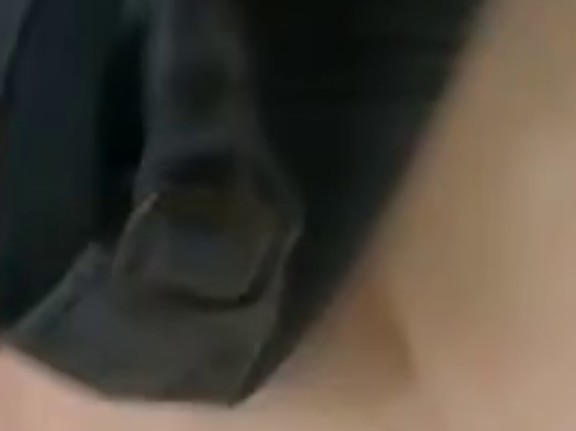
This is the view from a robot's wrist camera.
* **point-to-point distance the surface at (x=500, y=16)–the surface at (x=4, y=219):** 12.6 cm
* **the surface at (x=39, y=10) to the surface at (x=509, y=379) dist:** 16.3 cm
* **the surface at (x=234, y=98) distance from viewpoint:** 16.9 cm
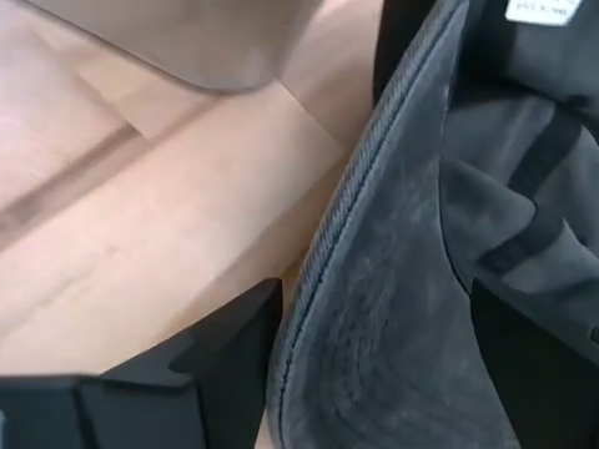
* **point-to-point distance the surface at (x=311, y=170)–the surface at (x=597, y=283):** 13.2 cm
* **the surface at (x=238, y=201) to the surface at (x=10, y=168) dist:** 6.4 cm
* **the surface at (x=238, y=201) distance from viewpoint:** 14.0 cm
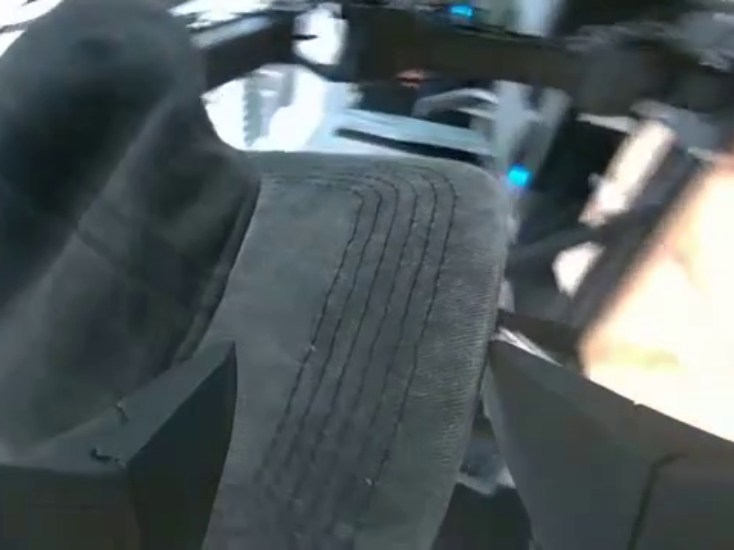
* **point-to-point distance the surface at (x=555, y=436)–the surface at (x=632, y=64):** 54.3 cm
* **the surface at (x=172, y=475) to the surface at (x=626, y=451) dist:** 6.1 cm
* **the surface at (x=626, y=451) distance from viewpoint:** 6.8 cm
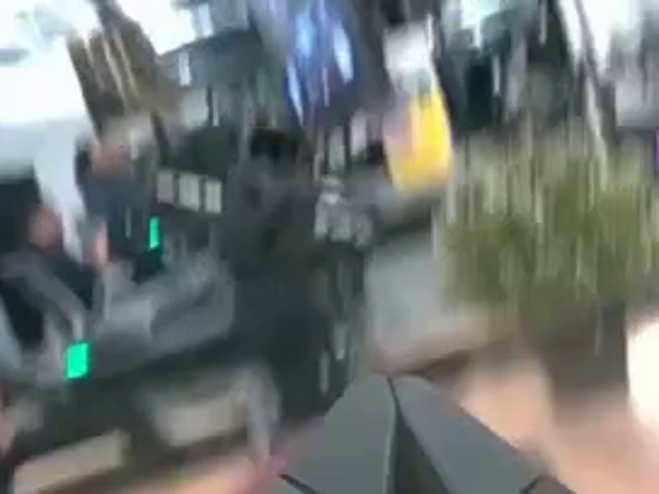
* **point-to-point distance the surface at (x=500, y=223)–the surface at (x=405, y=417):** 50.8 cm
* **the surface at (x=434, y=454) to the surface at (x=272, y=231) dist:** 53.2 cm
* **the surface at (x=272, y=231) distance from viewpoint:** 60.8 cm
